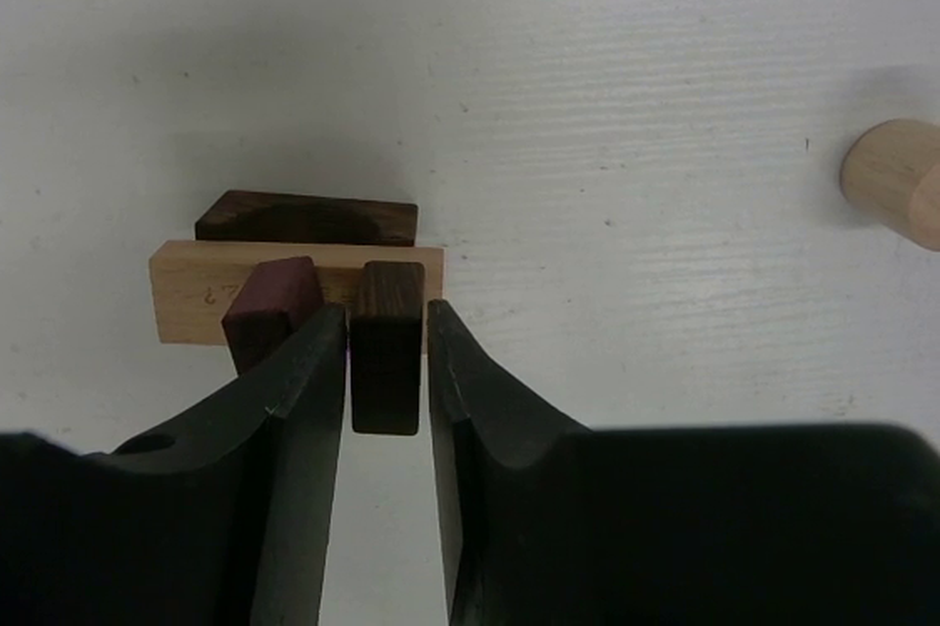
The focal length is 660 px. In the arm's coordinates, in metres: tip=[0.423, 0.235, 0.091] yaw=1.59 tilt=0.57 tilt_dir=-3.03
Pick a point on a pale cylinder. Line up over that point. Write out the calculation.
Pale cylinder: at (890, 174)
Where the gripper would land: (385, 315)
Offset right in the picture ≈ 0.129 m
Offset up in the picture ≈ 0.023 m
Picture right, in the arm's axes = (cos(yaw), sin(yaw)) = (cos(1.59), sin(1.59)) = (-0.019, 1.000)
Picture up, in the arm's axes = (-sin(yaw), cos(yaw)) = (-1.000, -0.019)
Move = offset right × picture right + offset up × picture up = 0.129 × (-0.019, 1.000) + 0.023 × (-1.000, -0.019) = (-0.025, 0.129) m
Target = tip + move = (0.423, 0.235) + (-0.025, 0.129) = (0.398, 0.364) m
Length of the move = √((-0.025)² + 0.129²) = 0.131 m
Lined up already (within 0.02 m)? 0.131 ≥ 0.02, so no
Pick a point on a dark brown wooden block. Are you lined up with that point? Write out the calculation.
Dark brown wooden block: at (389, 309)
Where the gripper would land: (385, 315)
Offset right in the picture ≈ 0.001 m
Offset up in the picture ≈ 0.006 m
Picture right, in the arm's axes = (cos(yaw), sin(yaw)) = (cos(1.59), sin(1.59)) = (-0.019, 1.000)
Picture up, in the arm's axes = (-sin(yaw), cos(yaw)) = (-1.000, -0.019)
Move = offset right × picture right + offset up × picture up = 0.001 × (-0.019, 1.000) + 0.006 × (-1.000, -0.019) = (-0.006, 0.001) m
Target = tip + move = (0.423, 0.235) + (-0.006, 0.001) = (0.417, 0.236) m
Length of the move = √((-0.006)² + 0.001²) = 0.006 m
Lined up (within 0.02 m)? 0.006 < 0.02, so yes
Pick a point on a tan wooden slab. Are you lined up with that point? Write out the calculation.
Tan wooden slab: at (196, 276)
Where the gripper would land: (385, 315)
Offset right in the picture ≈ -0.050 m
Offset up in the picture ≈ 0.002 m
Picture right, in the arm's axes = (cos(yaw), sin(yaw)) = (cos(1.59), sin(1.59)) = (-0.019, 1.000)
Picture up, in the arm's axes = (-sin(yaw), cos(yaw)) = (-1.000, -0.019)
Move = offset right × picture right + offset up × picture up = -0.050 × (-0.019, 1.000) + 0.002 × (-1.000, -0.019) = (-0.001, -0.050) m
Target = tip + move = (0.423, 0.235) + (-0.001, -0.050) = (0.422, 0.185) m
Length of the move = √((-0.001)² + (-0.050)²) = 0.050 m
Lined up (within 0.02 m)? 0.050 ≥ 0.02, so no
